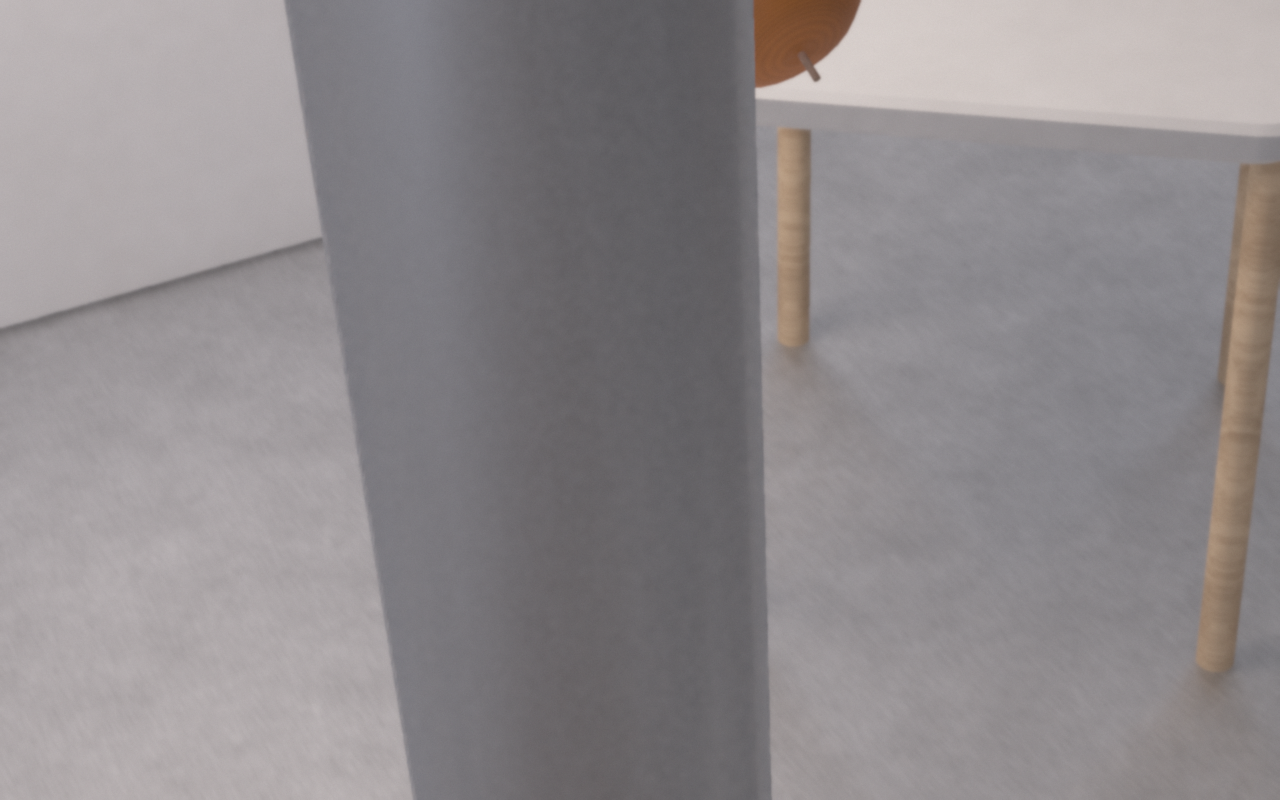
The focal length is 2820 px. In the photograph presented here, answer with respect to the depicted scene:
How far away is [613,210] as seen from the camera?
410mm

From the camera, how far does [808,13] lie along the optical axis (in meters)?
0.83

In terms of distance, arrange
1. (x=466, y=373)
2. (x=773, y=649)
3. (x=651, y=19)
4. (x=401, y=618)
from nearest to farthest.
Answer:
(x=651, y=19) → (x=466, y=373) → (x=401, y=618) → (x=773, y=649)

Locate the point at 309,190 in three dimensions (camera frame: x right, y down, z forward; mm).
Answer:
(-305, -193, 2597)

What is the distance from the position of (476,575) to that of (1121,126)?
1436mm

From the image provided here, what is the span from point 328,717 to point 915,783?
0.43 metres

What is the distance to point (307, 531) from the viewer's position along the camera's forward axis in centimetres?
225.8

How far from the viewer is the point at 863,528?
2.24 m

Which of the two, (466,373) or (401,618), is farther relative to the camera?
(401,618)

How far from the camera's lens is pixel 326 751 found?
2.04 m

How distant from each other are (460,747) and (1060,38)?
150.3 centimetres

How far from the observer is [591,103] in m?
0.40

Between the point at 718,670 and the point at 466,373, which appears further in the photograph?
the point at 718,670

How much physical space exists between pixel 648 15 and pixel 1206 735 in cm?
171.2

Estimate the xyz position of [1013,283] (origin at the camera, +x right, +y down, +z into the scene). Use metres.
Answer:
(0.336, -0.105, 2.536)

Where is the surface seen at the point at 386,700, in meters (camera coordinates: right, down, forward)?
(-0.188, 0.222, 2.084)

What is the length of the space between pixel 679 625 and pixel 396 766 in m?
1.57

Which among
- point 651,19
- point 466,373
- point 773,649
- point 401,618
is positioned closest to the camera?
point 651,19

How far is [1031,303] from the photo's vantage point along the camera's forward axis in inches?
98.74

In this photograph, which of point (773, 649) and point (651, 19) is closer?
point (651, 19)

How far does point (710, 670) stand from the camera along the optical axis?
0.49 meters

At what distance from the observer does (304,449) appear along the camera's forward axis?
235.2 centimetres

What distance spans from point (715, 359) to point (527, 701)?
0.07 metres
